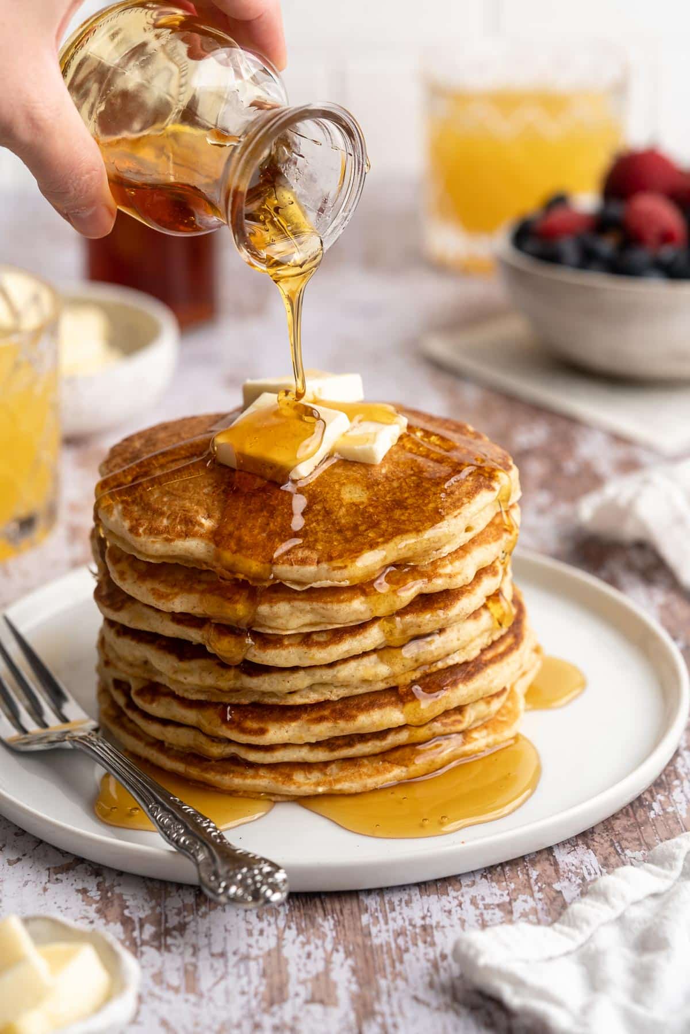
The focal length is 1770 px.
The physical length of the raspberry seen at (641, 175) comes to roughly 2.8 cm.
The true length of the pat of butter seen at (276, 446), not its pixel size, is 3.2 cm.
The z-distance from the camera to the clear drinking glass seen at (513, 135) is 72.2 cm.
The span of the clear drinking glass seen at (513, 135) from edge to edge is 8.5 cm.
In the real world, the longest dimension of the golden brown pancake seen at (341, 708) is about 10.0 cm.
